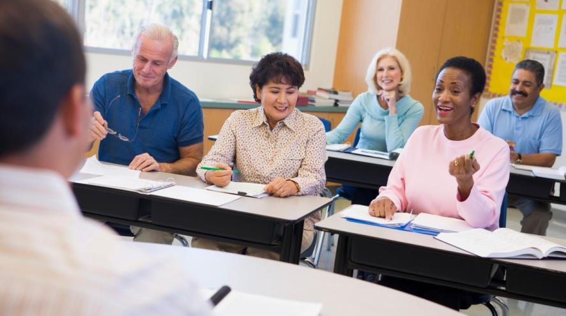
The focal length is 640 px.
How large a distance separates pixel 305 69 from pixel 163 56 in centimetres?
349

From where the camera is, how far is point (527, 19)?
6520 mm

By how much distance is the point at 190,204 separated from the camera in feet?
7.70

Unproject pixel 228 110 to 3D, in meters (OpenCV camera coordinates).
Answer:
(-0.46, -0.40, 5.39)

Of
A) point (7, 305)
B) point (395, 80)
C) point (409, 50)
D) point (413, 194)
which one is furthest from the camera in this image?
point (409, 50)

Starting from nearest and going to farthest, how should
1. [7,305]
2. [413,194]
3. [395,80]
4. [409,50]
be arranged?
[7,305] → [413,194] → [395,80] → [409,50]

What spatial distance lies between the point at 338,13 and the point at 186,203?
462 centimetres

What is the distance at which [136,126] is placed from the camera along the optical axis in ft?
10.1

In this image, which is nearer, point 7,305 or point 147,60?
point 7,305

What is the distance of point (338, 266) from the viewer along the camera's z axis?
86.4 inches

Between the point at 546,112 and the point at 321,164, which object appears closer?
the point at 321,164

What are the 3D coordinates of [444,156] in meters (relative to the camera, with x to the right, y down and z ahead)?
(0.66, -0.01, 2.64)

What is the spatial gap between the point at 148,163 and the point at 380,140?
1.95m

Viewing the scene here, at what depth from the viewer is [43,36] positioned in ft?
1.97

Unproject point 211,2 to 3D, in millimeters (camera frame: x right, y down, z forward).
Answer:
(-613, -1336, 5527)

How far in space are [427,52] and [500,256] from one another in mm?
4725

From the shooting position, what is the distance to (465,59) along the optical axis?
2.71 m

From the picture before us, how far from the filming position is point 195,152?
3178 mm

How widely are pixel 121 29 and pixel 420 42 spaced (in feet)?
9.62

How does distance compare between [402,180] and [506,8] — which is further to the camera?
[506,8]

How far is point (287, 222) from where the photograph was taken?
7.25 feet

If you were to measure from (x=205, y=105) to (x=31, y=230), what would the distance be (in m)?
4.65

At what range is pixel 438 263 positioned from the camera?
2.08m
